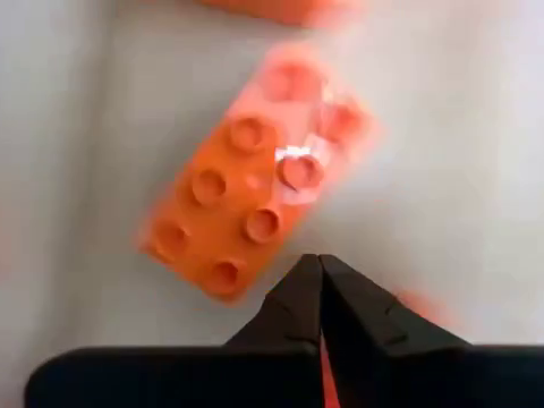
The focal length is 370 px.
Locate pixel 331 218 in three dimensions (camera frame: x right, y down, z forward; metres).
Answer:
(0.019, 0.005, 0.117)

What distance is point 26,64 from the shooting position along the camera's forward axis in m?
0.102

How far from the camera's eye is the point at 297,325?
6.4 cm

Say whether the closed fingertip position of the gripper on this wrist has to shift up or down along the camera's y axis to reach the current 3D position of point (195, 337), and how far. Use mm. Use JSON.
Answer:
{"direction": "down", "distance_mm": 22}

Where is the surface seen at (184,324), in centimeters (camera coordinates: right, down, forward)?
(-2.7, 3.7, 11.2)

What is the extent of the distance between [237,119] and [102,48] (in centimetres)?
4.7

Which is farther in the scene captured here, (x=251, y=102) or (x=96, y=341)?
(x=96, y=341)

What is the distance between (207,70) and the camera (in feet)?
0.355

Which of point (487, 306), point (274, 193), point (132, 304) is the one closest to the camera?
point (274, 193)

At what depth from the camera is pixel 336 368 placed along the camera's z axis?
8.3 cm

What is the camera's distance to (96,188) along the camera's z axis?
0.352 feet

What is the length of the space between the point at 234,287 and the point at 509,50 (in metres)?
0.118

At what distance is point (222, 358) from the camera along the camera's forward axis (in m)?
0.034

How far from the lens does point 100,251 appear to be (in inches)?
4.29

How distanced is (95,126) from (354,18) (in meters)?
0.083

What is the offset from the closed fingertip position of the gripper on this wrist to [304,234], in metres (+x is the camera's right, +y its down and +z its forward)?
(-0.004, -0.010, 0.008)

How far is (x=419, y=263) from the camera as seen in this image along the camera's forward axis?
123mm

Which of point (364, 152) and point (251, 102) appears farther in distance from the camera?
point (364, 152)

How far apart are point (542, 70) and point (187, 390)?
0.147m

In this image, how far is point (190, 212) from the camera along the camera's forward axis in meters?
0.089

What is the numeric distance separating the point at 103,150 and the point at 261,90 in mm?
49

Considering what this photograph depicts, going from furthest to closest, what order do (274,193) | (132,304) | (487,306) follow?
(487,306)
(132,304)
(274,193)

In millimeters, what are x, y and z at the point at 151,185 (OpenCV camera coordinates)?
(-35, -5, 109)

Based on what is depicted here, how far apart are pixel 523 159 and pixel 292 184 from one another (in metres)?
0.089

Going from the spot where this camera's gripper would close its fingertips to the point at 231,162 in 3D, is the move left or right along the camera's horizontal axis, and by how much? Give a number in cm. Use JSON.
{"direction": "left", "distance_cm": 2.4}

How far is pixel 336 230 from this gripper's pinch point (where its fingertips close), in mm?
15
